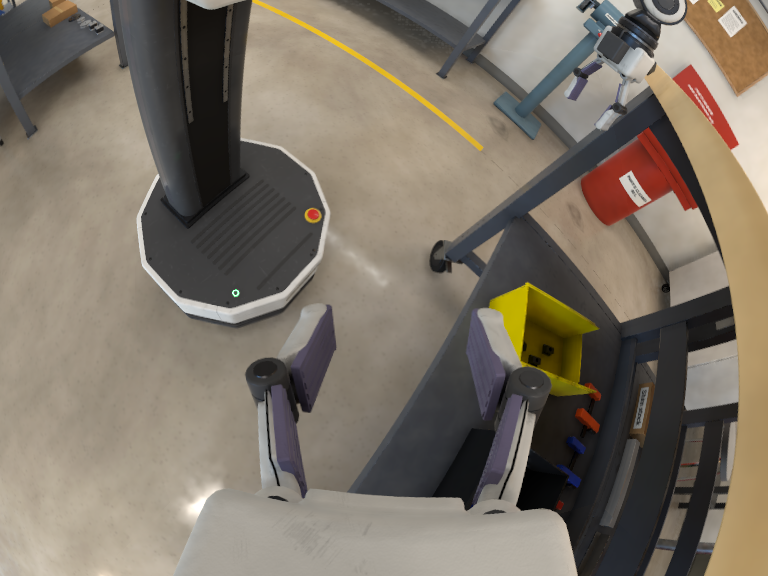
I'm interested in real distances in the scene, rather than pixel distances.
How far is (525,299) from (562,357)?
290 mm

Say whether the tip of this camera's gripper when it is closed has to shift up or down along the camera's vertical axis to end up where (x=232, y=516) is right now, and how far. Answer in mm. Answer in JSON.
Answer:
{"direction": "down", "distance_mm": 18}

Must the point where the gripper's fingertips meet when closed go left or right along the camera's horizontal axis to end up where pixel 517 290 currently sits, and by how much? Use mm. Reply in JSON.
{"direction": "right", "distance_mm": 261}

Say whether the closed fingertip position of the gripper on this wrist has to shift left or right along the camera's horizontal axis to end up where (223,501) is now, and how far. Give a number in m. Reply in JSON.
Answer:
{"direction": "left", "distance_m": 0.037}

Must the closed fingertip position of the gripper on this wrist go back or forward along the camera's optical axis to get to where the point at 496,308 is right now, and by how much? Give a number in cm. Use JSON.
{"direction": "forward", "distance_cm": 51.1}

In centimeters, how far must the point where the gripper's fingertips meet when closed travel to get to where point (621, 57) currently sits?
45.9

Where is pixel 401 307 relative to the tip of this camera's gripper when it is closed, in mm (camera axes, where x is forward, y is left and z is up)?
(1029, -57, -48)

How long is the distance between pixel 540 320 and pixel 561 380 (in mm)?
184

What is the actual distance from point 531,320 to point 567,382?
194mm

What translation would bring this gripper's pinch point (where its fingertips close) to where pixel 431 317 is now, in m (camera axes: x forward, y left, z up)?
(1.063, -0.174, -0.089)

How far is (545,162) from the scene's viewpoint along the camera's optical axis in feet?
6.360

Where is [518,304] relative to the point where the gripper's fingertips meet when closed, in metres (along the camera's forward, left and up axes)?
(0.445, -0.255, -0.008)

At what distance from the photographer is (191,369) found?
2.729 ft

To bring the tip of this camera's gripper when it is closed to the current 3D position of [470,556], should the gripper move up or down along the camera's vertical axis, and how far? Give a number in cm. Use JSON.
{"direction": "down", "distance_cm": 2.0}

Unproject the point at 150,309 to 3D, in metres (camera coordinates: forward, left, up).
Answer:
(0.829, 0.753, -0.069)

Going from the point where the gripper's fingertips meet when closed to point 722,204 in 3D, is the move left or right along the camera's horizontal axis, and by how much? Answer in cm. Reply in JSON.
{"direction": "right", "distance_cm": 23.9}

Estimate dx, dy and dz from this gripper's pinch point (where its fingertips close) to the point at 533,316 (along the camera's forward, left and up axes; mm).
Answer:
(547, -342, -43)

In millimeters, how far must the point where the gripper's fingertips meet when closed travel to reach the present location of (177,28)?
510

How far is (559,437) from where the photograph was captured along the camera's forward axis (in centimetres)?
64.7

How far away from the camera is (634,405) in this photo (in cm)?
81.4
